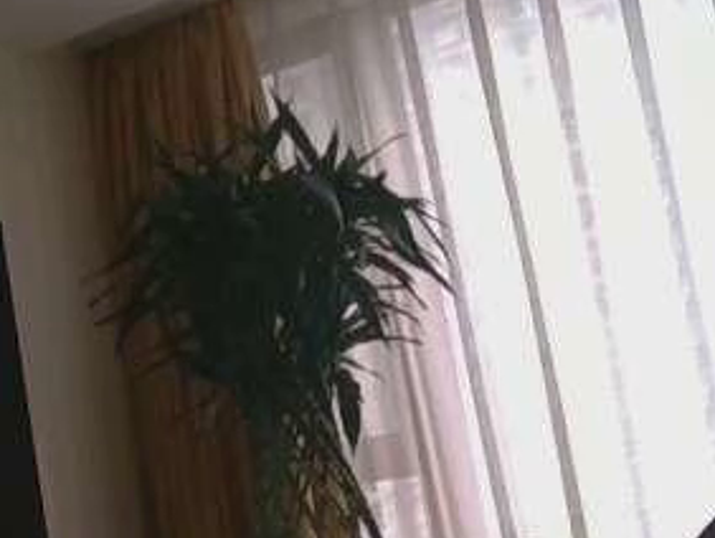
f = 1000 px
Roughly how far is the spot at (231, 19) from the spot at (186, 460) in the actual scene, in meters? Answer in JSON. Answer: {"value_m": 1.22}
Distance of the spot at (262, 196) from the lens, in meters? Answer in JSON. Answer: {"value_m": 1.85}
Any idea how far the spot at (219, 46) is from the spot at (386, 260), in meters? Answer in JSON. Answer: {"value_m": 0.90}
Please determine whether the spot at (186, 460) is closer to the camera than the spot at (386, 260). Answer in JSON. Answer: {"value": false}
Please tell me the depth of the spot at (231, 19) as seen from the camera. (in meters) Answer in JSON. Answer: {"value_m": 2.79}
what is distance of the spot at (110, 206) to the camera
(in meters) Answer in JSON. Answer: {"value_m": 2.82}
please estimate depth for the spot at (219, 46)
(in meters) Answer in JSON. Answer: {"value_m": 2.77}
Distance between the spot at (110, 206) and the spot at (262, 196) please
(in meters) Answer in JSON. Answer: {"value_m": 1.11}
